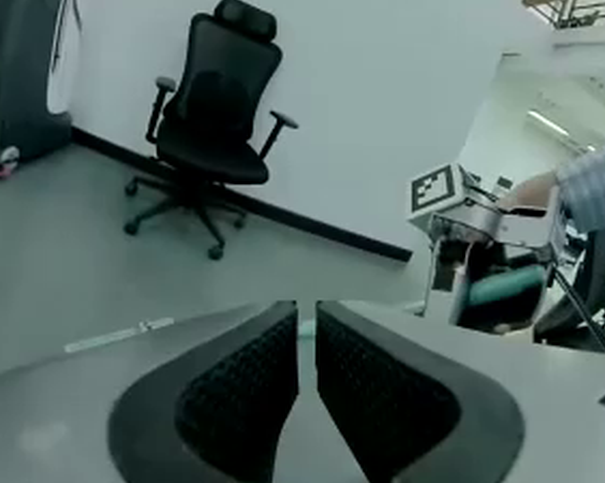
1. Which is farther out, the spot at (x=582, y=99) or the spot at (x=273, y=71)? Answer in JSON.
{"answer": "spot at (x=582, y=99)"}
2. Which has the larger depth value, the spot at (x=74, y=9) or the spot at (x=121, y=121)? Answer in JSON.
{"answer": "spot at (x=121, y=121)"}
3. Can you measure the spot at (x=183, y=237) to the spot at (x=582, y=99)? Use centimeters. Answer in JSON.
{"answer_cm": 588}
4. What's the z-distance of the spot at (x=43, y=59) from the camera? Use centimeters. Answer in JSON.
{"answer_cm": 110}
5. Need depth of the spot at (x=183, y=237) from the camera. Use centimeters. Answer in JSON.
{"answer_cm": 153}
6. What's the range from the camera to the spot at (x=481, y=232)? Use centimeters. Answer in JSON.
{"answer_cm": 28}
